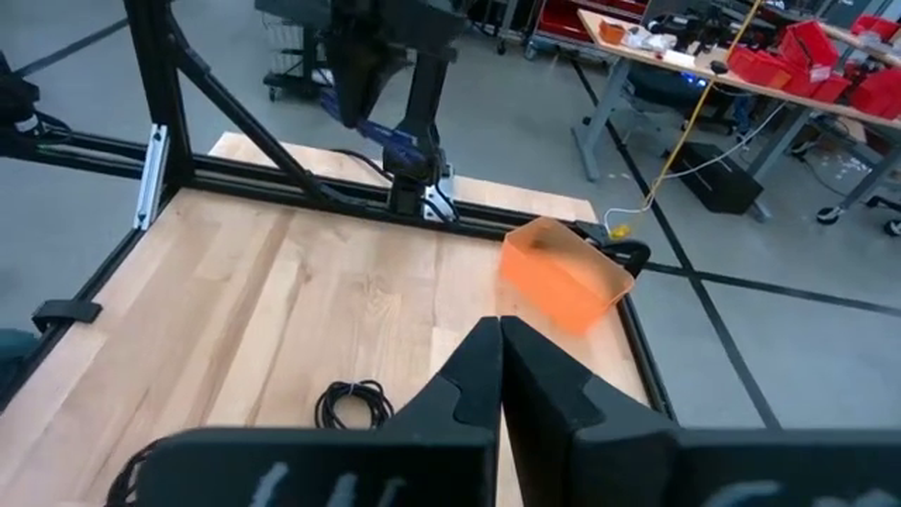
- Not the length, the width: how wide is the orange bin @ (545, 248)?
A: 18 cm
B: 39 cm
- A
